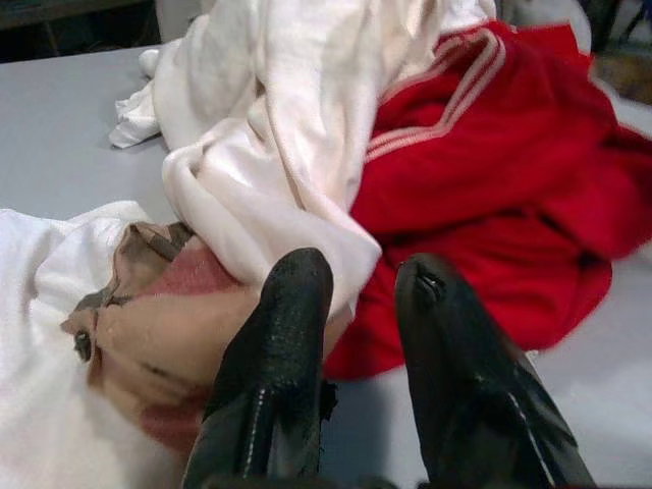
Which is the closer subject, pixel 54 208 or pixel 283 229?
pixel 283 229

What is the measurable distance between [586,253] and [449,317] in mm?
136

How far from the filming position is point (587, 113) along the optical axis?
6.92 inches

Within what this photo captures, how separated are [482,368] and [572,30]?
283 millimetres

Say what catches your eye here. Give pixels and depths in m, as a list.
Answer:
- pinkish cloth (164,337): 0.120 m

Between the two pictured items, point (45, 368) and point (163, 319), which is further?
point (45, 368)

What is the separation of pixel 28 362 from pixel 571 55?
0.334m

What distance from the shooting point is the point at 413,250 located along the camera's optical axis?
7.35 inches

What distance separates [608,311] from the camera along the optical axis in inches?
8.12

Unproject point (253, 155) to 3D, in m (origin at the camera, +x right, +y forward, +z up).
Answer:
(-0.034, 0.190, 0.041)

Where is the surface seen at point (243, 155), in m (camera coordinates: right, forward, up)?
(-0.039, 0.190, 0.041)

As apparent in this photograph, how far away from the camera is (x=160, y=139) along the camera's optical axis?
34.7 centimetres

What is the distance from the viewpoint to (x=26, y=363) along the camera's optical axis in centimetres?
17.5

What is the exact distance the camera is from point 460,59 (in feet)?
0.637

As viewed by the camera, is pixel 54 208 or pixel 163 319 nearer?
pixel 163 319

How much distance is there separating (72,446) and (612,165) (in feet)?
0.793

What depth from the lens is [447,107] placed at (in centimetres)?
19.7

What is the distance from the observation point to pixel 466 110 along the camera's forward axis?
0.624 feet
